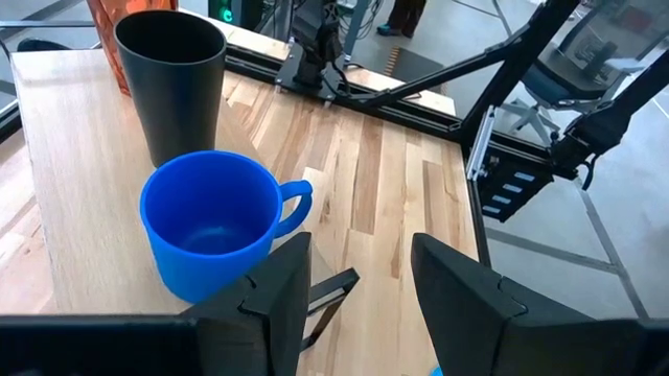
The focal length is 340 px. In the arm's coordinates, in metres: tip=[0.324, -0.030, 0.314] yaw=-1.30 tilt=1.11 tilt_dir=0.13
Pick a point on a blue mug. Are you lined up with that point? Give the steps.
Blue mug: pixel (214, 224)
Spot straight below the gripper: below the image
Error right in the image ≈ -0.073 m
Error up in the image ≈ 0.110 m
Image right, in the arm's axes = (cos(yaw), sin(yaw)) = (cos(-1.30), sin(-1.30)) = (0.267, -0.964)
Image up, in the arm's axes = (-sin(yaw), cos(yaw)) = (0.964, 0.267)
Move = error right · image right + error up · image up = -0.073 · (0.267, -0.964) + 0.110 · (0.964, 0.267) = (0.087, 0.100) m
Target = tip + move = (0.324, -0.030) + (0.087, 0.100) = (0.411, 0.070) m
Length of the move = √(0.087² + 0.100²) = 0.133 m
Lined up (within 0.02 m)? 0.133 ≥ 0.02, so no
